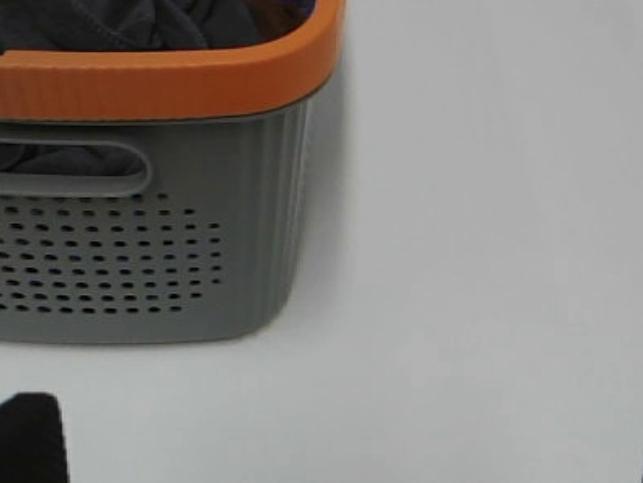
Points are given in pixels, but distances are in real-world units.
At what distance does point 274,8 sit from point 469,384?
0.844ft

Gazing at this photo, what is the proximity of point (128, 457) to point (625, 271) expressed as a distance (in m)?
0.311

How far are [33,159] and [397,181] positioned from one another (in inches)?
8.94

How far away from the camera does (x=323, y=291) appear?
18.43 inches

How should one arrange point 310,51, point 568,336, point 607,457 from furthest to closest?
1. point 568,336
2. point 607,457
3. point 310,51

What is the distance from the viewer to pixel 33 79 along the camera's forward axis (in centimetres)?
27.9

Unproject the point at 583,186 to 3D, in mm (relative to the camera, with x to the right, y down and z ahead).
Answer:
(179, -37, 544)

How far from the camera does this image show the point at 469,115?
1.931ft

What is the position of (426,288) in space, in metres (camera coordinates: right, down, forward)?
(0.063, 0.028, 0.475)

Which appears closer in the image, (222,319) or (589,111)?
(222,319)

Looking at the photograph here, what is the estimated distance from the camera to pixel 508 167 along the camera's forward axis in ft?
1.814

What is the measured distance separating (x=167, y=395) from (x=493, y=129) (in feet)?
1.003

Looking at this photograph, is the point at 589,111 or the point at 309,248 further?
the point at 589,111

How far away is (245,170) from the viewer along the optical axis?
334 millimetres

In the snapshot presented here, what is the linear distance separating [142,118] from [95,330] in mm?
158

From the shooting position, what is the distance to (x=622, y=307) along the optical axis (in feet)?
1.558

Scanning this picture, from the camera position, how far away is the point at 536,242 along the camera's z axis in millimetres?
506

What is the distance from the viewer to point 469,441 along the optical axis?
409 millimetres

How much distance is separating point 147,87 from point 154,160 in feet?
0.136

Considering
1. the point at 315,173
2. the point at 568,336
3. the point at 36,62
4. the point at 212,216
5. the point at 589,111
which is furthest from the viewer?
the point at 589,111

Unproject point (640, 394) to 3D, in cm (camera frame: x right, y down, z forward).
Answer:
(17.4, 8.3, 43.5)

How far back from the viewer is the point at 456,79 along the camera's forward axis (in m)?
0.616

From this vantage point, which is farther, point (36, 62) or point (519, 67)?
point (519, 67)
